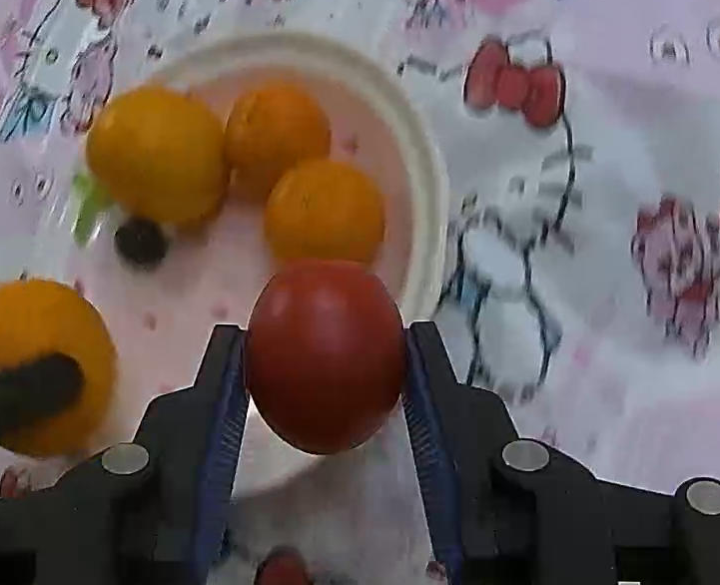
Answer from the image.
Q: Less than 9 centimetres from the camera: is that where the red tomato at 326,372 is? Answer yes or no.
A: No
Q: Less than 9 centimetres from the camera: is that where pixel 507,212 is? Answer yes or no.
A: No
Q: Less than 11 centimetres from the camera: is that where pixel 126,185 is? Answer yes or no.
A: No
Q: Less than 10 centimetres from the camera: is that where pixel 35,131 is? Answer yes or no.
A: No
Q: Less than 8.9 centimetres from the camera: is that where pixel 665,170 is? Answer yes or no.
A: No
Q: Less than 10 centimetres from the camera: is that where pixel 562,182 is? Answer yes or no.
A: No
